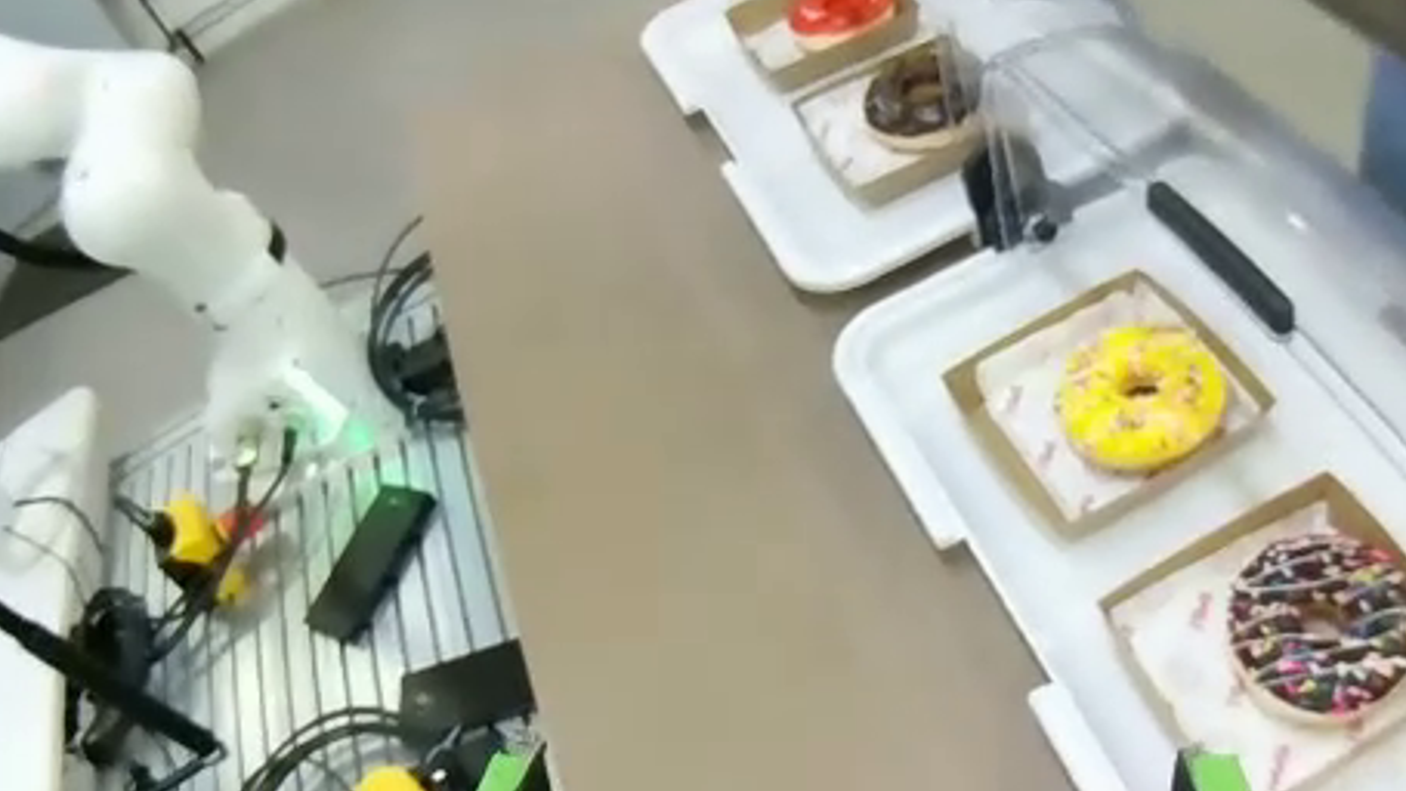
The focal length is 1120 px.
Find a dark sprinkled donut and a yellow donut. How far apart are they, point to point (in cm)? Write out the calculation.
Dark sprinkled donut: pixel (1324, 616), depth ≈ 48.2 cm
Yellow donut: pixel (1147, 384), depth ≈ 61.0 cm
Difference across the image ≈ 12.6 cm
Depth difference = 61.0 - 48.2 = 12.8 cm
Straight-line distance = √(difference across the image² + depth difference²) = √(12.6² + 12.8²) = 18.0 cm
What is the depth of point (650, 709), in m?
0.60
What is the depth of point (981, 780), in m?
0.53
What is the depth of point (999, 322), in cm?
67.6
